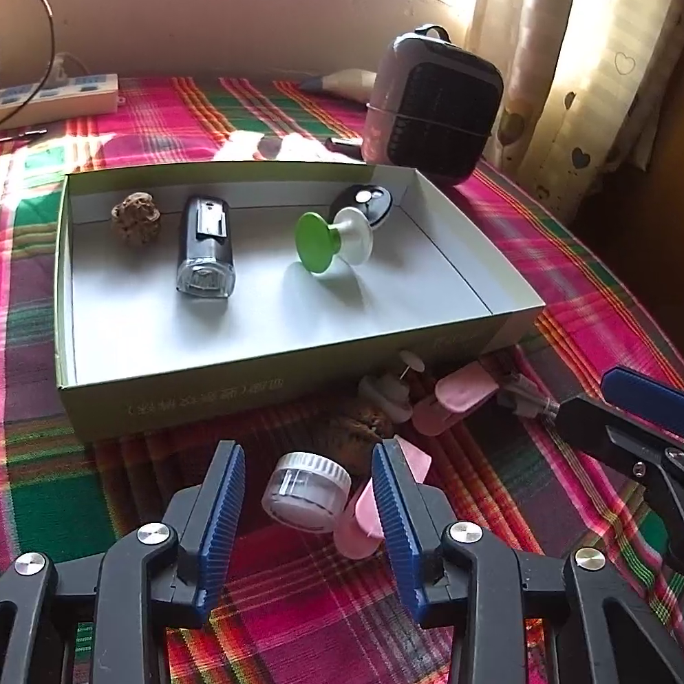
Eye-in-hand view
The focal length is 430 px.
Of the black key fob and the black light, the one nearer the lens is the black light.
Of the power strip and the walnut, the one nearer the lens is the walnut.
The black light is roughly 0.025 m across.
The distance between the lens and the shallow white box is 0.279 m.
